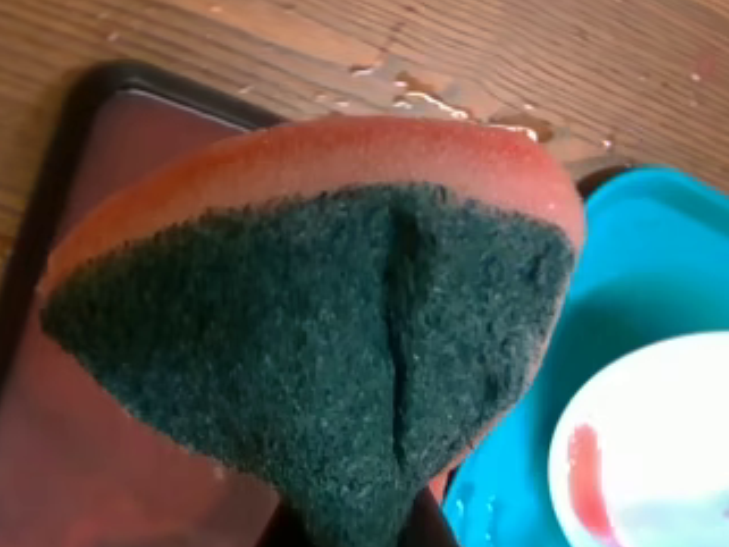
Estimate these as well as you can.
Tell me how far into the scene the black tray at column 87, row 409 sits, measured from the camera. 34.3 cm from the camera.
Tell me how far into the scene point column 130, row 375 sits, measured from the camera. 7.8 cm from the camera.
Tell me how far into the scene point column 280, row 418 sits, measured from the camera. 7.5 cm from the camera.
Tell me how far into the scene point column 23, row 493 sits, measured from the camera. 34.1 cm from the camera.
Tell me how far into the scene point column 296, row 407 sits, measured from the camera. 7.4 cm from the camera.
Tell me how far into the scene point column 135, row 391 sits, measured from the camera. 7.8 cm from the camera.
